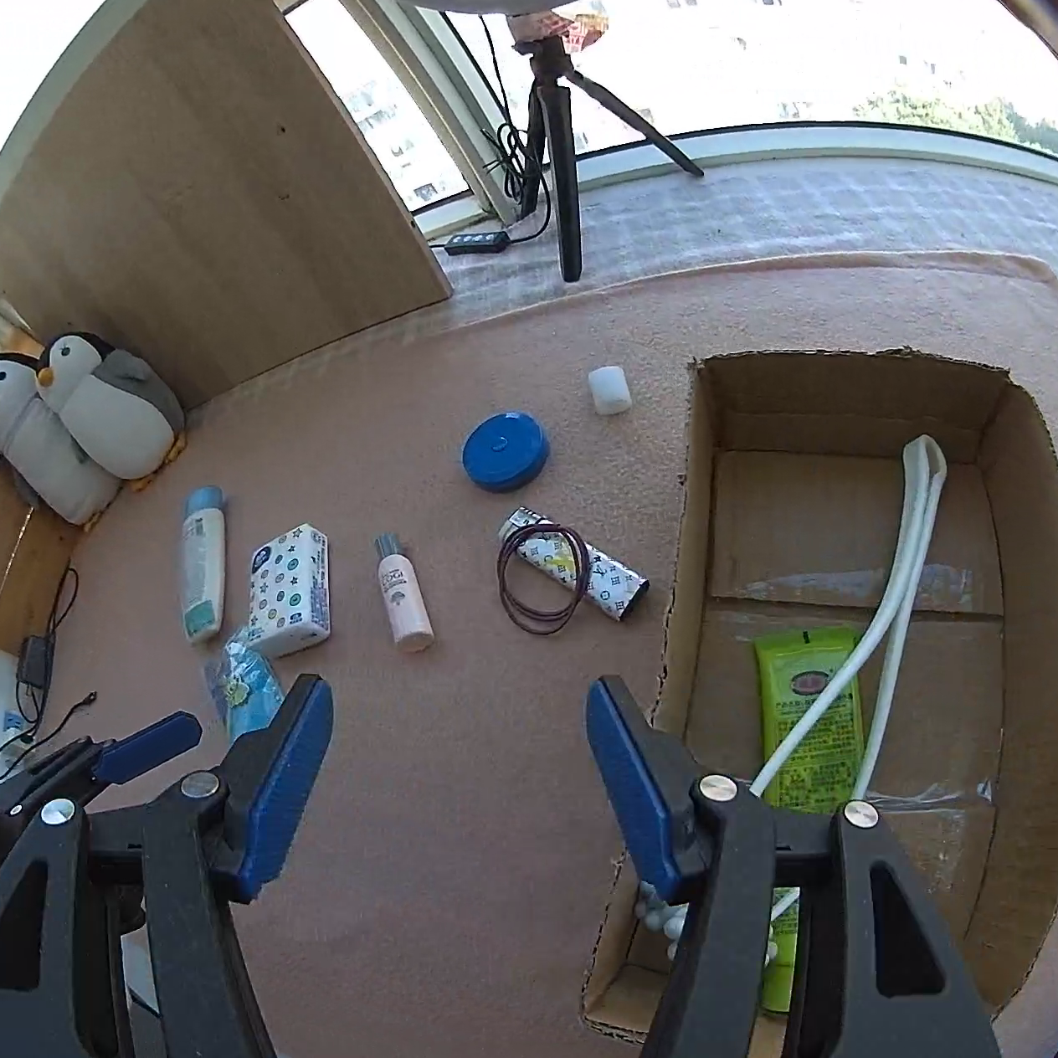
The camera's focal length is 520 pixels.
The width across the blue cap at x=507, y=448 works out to 5.0cm.
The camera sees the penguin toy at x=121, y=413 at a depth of 48.1cm.
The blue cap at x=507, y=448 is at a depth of 28.9cm.
